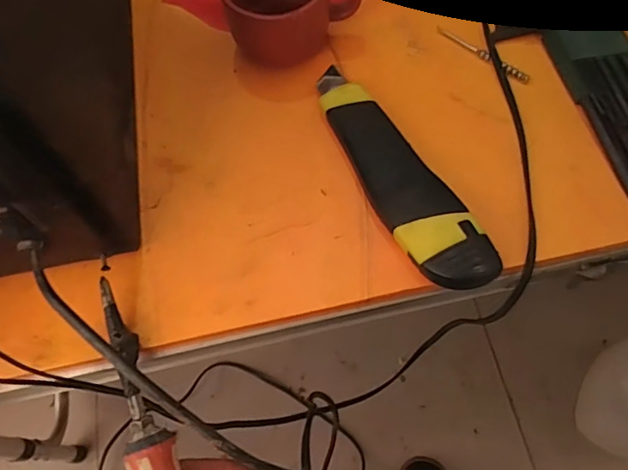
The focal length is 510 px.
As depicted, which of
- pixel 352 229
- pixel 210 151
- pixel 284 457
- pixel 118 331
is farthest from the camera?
pixel 284 457

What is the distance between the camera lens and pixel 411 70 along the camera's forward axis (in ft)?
1.075

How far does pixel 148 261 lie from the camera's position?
11.04 inches

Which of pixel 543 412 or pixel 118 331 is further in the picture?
pixel 543 412

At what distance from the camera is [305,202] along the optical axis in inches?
11.45

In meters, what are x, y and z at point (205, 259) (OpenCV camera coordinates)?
(-0.060, 0.013, 0.280)

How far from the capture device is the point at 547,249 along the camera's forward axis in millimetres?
272

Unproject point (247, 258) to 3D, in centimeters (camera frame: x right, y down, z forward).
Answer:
(-3.6, 1.3, 27.8)

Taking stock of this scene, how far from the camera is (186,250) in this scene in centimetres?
28.3

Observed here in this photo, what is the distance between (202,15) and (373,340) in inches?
21.97

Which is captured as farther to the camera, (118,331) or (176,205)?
(176,205)

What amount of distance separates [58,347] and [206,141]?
14.4 centimetres

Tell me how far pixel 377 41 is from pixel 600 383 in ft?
1.917

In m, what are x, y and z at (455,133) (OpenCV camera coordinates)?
(0.086, -0.061, 0.307)

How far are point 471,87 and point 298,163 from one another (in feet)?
0.390

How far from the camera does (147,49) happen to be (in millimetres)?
350

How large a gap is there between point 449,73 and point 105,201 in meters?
0.220

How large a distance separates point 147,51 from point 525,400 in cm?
77.2

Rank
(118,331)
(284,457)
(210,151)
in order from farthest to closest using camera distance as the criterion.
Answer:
(284,457)
(210,151)
(118,331)

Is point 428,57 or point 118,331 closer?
point 118,331

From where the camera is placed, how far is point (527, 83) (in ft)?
1.032

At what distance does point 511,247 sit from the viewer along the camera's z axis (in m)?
0.269

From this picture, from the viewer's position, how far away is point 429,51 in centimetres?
33.1
